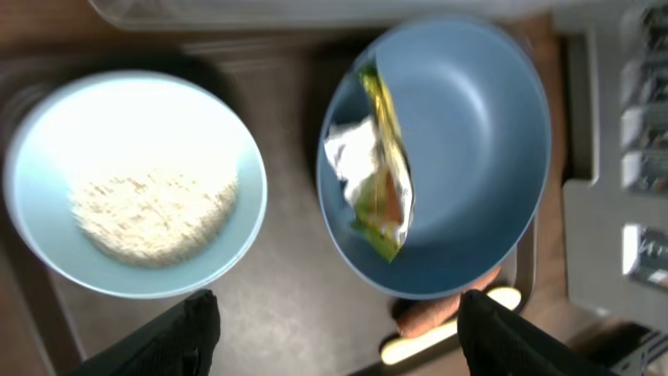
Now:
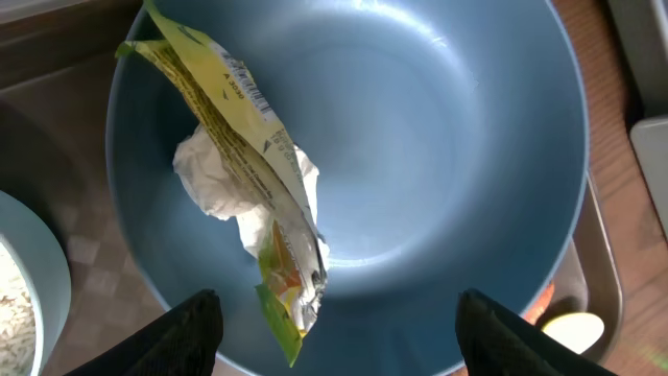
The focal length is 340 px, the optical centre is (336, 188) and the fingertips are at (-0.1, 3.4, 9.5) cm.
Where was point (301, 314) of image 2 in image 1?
[399, 236]
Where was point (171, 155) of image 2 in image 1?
[327, 129]
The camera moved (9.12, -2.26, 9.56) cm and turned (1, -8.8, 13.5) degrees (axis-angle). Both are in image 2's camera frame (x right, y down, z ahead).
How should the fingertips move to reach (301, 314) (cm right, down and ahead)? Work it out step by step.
In image 1: (399, 236)
Lens distortion: small
With the camera's turn undone = (399, 236) rotated by (-1, 8.8, -13.5) degrees = (466, 221)
Parallax in x = 466 - 301 = 165 px
Pixels from centre = 466 - 336 = 130 px
Depth = (focal length * move right - pixels from centre * move ahead) / parallax = (340 * 9.12 - 130 * 9.56) / 165 = (3100.8 - 1242.8) / 165 = 1858 / 165 = 11.3 cm
Right of the camera = (x - centre x) * depth / focal length = (301 - 336) * 11.3 / 340 = -1.2 cm
Down from the camera = (y - centre y) * depth / focal length = (314 - 188) * 11.3 / 340 = 4.2 cm
Offset = (right, down, depth) - fingertips = (-1.2, 4.2, 11.3) - (-0.1, 3.4, 9.5) = (-1.1, 0.8, 1.8) cm
Would closing now pinch that exact spot? maybe
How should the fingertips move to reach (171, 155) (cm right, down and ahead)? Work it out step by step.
In image 1: (327, 129)
Lens distortion: small
With the camera's turn undone = (327, 129) rotated by (-1, 8.8, -13.5) degrees = (366, 132)
Parallax in x = 366 - 171 = 195 px
Pixels from centre = 366 - 336 = 30 px
Depth = (focal length * move right - pixels from centre * move ahead) / parallax = (340 * 9.12 - 30 * 9.56) / 195 = (3100.8 - 286.8) / 195 = 2814 / 195 = 14.4 cm
Right of the camera = (x - centre x) * depth / focal length = (171 - 336) * 14.4 / 340 = -7.0 cm
Down from the camera = (y - centre y) * depth / focal length = (155 - 188) * 14.4 / 340 = -1.4 cm
Offset = (right, down, depth) - fingertips = (-7.0, -1.4, 14.4) - (-0.1, 3.4, 9.5) = (-6.9, -4.8, 4.9) cm
Would closing now pinch that exact spot? no
